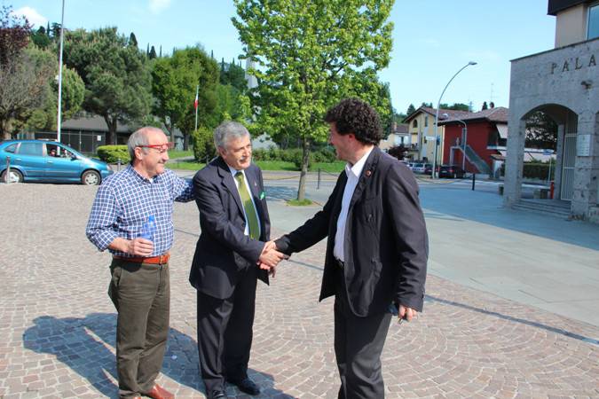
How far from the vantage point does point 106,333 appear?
14.3ft

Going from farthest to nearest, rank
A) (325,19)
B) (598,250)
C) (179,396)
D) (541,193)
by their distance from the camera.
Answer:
(541,193), (325,19), (598,250), (179,396)

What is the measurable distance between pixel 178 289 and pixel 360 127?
4.05m

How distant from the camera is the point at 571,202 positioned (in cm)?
1505

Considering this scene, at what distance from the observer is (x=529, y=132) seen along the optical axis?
36.2 m

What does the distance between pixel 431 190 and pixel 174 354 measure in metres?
23.5

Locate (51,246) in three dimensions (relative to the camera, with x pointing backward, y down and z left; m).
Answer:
(-8.09, 0.78, 4.17)

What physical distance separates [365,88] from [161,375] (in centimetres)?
1338

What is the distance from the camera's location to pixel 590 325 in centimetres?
509

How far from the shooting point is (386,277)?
2521mm

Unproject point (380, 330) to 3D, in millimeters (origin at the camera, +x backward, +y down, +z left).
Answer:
(-2572, 700, -432)

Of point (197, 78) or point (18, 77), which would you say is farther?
point (197, 78)

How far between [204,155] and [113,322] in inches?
1367

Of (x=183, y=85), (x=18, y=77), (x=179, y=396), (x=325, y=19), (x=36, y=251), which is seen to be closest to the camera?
(x=179, y=396)

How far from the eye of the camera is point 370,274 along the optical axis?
251cm

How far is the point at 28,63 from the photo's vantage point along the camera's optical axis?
26984 mm

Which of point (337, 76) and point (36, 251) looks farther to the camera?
point (337, 76)

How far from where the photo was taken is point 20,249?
7.74 meters

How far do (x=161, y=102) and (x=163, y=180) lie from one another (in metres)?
51.8

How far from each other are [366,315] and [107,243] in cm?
156

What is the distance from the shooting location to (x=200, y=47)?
5600 centimetres

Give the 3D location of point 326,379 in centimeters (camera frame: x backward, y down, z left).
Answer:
(-366, 137, -20)

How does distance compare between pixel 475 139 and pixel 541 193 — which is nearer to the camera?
pixel 541 193
